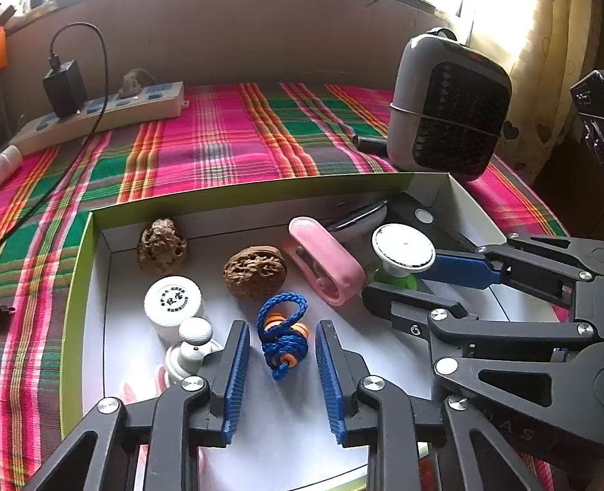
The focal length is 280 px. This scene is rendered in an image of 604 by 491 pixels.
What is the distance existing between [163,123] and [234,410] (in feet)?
0.984

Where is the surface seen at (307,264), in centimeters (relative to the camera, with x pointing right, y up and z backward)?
(0.3, -1.0, -14.9)

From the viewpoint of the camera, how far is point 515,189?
0.290 metres

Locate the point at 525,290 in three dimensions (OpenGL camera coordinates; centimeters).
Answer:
(11.5, -2.1, -11.2)

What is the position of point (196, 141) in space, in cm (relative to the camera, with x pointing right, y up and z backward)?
(-9.9, 10.0, -24.4)

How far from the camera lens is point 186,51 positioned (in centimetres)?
35.2

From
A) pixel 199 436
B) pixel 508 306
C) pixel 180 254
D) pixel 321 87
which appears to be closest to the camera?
pixel 199 436

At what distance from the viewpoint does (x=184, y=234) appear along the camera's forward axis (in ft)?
0.505

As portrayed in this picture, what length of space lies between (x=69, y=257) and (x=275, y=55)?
0.440m

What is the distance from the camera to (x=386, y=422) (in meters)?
0.061

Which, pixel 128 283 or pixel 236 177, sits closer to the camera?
pixel 128 283

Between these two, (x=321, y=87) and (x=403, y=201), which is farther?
(x=321, y=87)

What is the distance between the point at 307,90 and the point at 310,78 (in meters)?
0.096

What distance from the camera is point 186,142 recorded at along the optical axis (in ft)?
0.791

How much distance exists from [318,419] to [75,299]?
11.6 centimetres

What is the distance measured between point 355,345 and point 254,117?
0.872ft

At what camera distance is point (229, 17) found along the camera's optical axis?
33.8cm

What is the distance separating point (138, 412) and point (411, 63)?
0.862 feet

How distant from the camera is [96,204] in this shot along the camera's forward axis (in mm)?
172

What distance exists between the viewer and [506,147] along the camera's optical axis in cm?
56.6

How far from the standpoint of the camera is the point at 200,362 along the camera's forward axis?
0.092 metres

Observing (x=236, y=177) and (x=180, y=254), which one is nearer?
(x=180, y=254)

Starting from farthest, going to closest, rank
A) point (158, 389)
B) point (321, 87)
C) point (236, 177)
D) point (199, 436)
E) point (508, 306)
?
point (321, 87) → point (236, 177) → point (508, 306) → point (158, 389) → point (199, 436)
